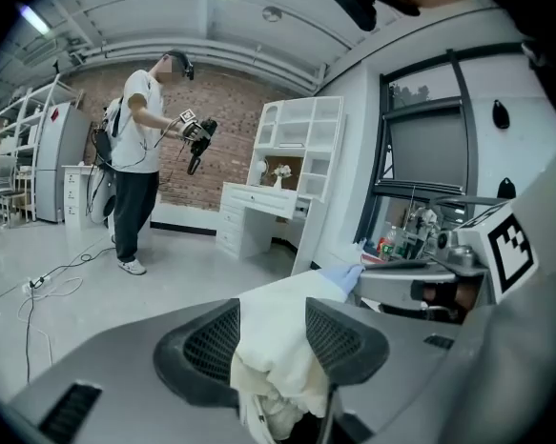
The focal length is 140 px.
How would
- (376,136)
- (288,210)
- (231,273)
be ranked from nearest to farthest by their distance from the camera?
(288,210) → (231,273) → (376,136)

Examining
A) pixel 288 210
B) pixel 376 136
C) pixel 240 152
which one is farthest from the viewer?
pixel 240 152

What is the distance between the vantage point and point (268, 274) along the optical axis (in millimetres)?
1271

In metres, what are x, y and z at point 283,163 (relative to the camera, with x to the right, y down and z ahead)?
(0.075, -0.735, 1.742)

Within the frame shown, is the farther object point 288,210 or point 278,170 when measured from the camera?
point 278,170

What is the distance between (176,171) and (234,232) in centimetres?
119.7

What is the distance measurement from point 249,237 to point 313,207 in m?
0.73

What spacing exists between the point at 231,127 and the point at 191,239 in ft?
5.17

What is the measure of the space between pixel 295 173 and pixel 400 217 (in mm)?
1224

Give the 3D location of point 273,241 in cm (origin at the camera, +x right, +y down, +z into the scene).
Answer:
(-7.3, 30.7, 223.4)

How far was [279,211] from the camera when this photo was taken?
84.7 centimetres

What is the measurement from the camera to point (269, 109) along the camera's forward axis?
156.9 cm

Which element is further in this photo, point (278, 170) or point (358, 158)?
point (278, 170)

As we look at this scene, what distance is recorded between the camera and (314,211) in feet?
3.69

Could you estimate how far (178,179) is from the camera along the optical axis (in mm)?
1630

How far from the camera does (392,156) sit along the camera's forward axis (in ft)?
4.18

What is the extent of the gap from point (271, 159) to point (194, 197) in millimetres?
1149

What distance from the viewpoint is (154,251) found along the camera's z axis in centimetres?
107.3

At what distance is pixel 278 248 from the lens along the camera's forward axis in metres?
2.04

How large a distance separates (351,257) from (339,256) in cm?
12.1

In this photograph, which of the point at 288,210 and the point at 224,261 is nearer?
the point at 288,210

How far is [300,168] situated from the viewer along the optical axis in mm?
1651

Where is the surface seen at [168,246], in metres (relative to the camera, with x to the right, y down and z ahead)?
(-1.125, 0.242, 1.247)
